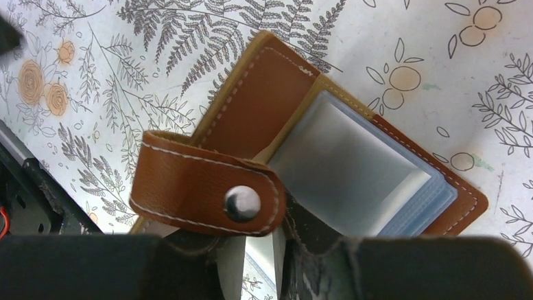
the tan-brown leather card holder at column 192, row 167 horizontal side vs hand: left
